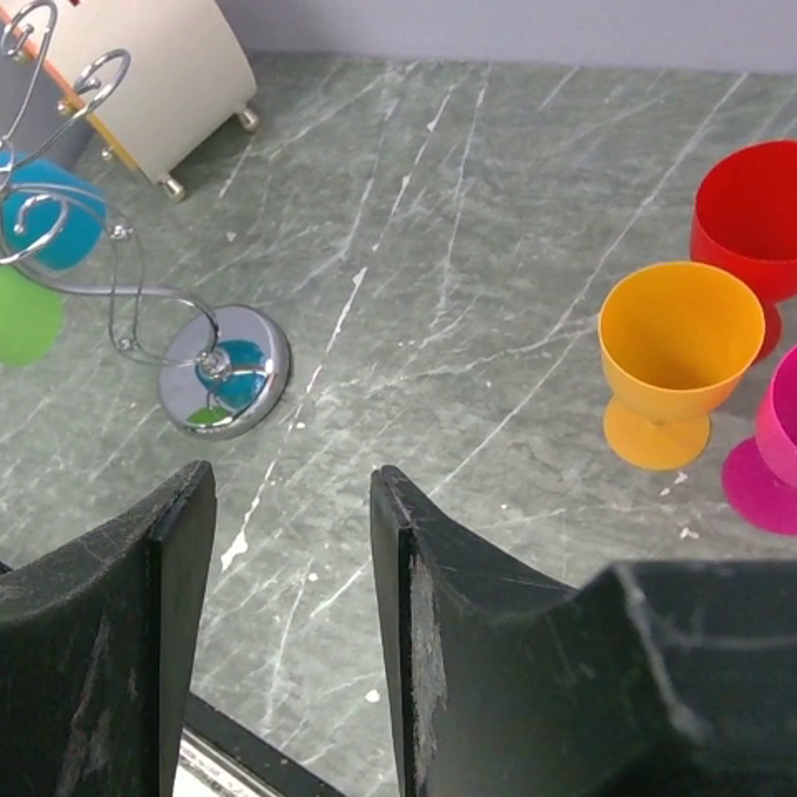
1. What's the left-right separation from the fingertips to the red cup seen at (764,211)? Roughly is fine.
29 centimetres to the right
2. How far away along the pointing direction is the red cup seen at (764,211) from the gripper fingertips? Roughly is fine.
27 centimetres
